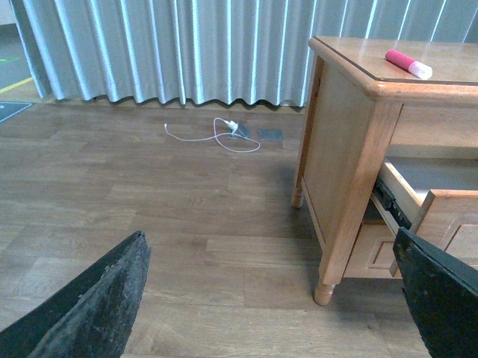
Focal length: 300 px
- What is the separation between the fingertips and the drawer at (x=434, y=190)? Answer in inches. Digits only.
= 12
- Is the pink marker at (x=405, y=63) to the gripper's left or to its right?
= right
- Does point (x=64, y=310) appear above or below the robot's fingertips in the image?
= below
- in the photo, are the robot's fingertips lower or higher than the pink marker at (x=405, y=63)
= lower
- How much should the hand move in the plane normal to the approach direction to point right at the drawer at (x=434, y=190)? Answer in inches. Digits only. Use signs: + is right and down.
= [8, 4]
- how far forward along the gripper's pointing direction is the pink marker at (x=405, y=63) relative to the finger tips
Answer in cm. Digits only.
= 37
